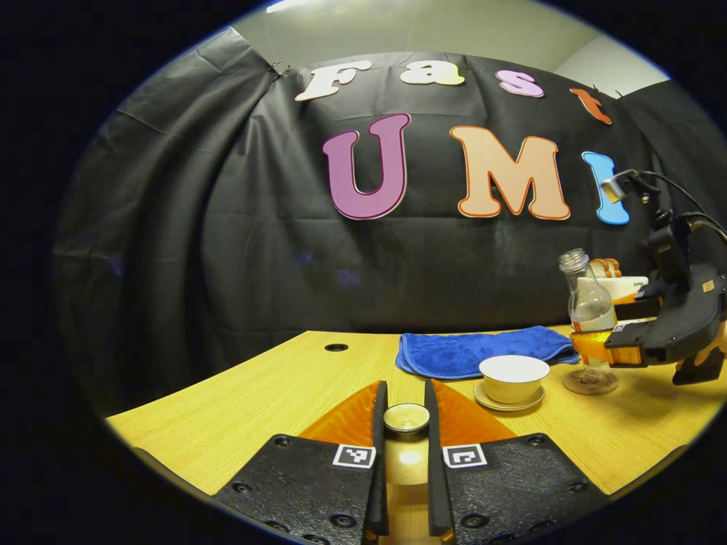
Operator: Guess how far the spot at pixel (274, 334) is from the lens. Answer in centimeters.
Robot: approx. 64.9 centimeters
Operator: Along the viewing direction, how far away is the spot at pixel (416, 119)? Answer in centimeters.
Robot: approx. 57.4 centimeters
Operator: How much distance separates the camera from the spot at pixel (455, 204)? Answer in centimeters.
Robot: approx. 55.8 centimeters
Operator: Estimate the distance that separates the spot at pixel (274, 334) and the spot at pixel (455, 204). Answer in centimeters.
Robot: approx. 63.6 centimeters
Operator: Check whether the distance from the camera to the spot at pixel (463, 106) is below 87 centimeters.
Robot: yes
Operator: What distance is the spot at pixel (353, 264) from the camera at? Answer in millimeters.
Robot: approx. 640 millimeters
